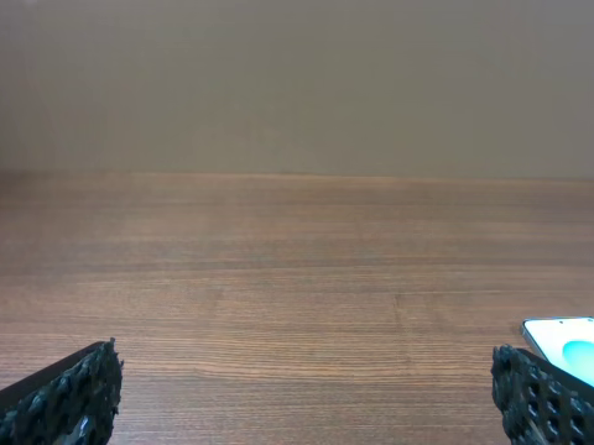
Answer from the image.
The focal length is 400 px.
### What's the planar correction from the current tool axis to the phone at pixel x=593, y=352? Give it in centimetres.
21.9 to the right; 15.7 down

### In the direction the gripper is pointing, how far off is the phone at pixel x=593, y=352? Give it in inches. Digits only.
6.5

